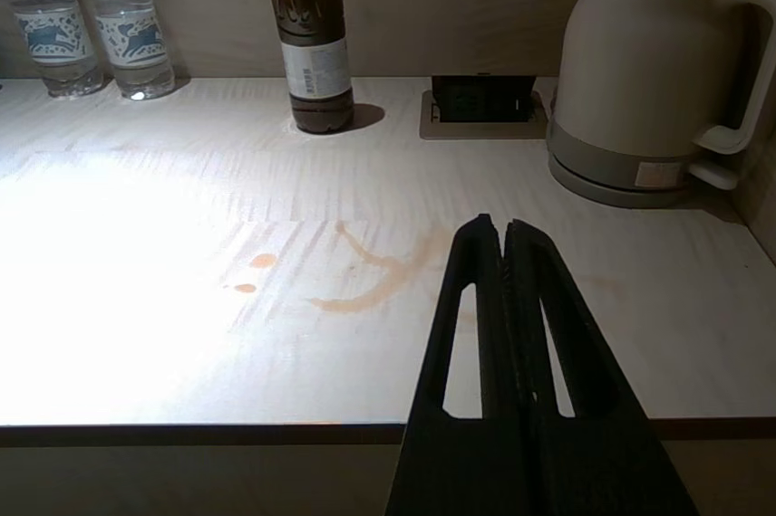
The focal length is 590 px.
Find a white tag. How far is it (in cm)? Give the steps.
Pixel: (315, 63)
Opposite edges: (285, 72), (347, 66)
Size in the image = √((347 - 285)² + (72 - 66)²) = 62 px
True size ≈ 5.9 cm
Depth = focal length × true size / size in the image = 590 × 5.9 / 62 = 56.1 cm
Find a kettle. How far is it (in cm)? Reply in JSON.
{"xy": [636, 133], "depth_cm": 45.9}
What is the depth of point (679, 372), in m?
0.362
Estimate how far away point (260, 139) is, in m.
0.595
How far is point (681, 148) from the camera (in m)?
0.463
